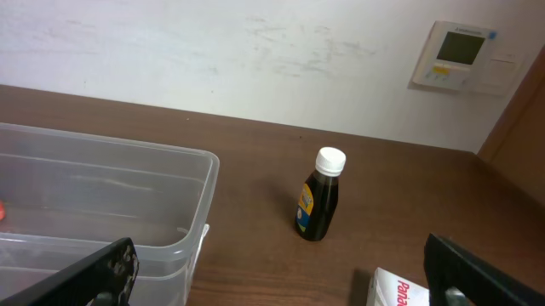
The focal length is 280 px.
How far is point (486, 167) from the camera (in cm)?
64.2
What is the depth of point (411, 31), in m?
0.562
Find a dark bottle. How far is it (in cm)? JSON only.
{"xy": [317, 205], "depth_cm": 31.2}
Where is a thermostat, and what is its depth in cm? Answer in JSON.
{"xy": [456, 49], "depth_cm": 58.0}
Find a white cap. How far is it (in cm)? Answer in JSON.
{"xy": [332, 157], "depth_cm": 29.4}
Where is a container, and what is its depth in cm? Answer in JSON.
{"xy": [95, 189], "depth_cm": 29.6}
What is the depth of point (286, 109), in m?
0.633
